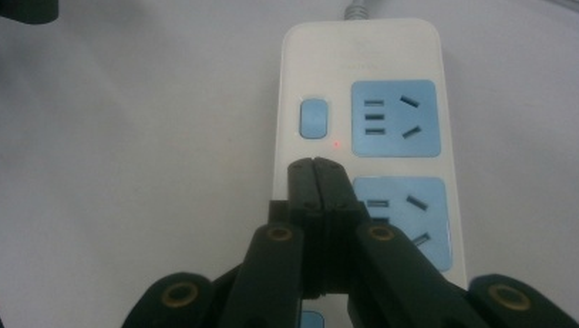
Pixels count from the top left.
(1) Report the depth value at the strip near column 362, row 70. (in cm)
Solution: 13.2 centimeters.
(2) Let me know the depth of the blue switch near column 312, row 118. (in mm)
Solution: 129 millimeters.
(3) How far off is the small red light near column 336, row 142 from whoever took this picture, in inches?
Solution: 4.9 inches.
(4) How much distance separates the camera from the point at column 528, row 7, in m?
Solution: 0.165 meters.
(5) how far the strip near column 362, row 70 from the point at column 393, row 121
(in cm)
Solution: 2.7 centimeters.
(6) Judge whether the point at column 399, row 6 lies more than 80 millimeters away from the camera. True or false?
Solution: True.
